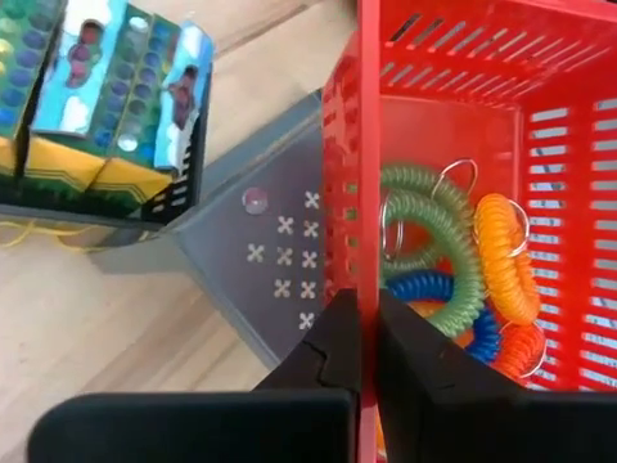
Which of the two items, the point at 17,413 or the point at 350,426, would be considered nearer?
the point at 350,426

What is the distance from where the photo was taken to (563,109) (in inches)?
6.70

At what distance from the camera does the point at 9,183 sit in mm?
197

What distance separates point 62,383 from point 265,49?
10.87 inches

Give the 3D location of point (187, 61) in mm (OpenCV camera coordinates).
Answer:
(-54, -76, 187)

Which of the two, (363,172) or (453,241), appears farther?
(453,241)

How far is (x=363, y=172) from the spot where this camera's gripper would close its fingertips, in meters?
0.036

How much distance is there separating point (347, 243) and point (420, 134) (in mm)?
82

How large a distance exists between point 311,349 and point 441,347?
0.89 inches

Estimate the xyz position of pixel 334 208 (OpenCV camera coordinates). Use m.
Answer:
(0.008, -0.007, 0.129)

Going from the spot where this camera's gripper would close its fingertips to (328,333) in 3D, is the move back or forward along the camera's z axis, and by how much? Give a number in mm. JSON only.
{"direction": "back", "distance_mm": 31}

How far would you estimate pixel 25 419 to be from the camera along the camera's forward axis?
0.225 meters

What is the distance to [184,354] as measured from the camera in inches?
10.93

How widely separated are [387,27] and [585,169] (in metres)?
0.103

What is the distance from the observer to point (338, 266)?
126 mm

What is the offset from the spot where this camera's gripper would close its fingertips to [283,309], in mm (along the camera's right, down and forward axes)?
(-25, 8, 38)

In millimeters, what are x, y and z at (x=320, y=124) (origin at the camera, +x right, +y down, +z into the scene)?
(5, -42, 164)

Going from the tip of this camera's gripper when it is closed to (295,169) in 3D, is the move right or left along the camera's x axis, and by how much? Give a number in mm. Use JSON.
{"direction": "left", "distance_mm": 21}

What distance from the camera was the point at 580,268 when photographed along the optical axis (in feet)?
0.543

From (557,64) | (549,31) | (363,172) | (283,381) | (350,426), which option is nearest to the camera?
(350,426)

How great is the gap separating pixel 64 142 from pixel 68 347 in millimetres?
135

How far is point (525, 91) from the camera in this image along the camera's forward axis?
0.170 metres

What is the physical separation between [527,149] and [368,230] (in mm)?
131

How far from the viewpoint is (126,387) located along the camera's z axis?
255 mm

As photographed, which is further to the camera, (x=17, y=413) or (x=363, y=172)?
(x=17, y=413)

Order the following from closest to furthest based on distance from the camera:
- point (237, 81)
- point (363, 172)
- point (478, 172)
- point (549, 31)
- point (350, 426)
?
point (350, 426) → point (363, 172) → point (549, 31) → point (478, 172) → point (237, 81)

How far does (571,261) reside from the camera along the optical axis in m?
0.169
